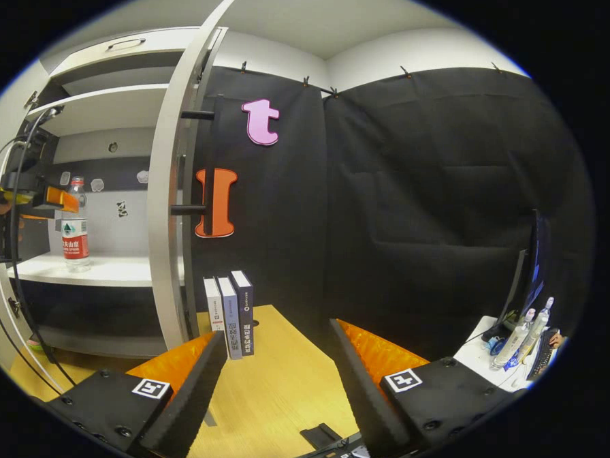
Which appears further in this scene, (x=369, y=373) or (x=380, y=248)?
(x=380, y=248)

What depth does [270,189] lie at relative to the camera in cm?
86.2

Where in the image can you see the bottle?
[75, 225]

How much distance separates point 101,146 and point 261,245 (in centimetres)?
72.5

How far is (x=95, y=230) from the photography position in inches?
16.42

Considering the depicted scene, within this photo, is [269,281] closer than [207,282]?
No

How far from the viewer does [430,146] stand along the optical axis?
725 mm

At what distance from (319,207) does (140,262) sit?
0.781m

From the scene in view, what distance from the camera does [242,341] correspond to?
501 mm

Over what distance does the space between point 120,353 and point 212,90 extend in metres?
1.104

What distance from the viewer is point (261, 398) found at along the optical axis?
36.1cm

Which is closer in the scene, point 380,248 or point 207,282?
point 207,282

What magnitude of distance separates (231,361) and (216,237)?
1.603ft

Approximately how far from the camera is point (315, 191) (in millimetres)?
985

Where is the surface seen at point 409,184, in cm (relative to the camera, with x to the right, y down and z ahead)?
(43.8, -20.8, 81.3)

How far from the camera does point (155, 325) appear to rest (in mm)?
432

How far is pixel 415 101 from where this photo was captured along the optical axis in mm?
723

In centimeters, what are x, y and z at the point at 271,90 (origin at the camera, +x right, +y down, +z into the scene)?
(-12.9, -77.0, 85.9)
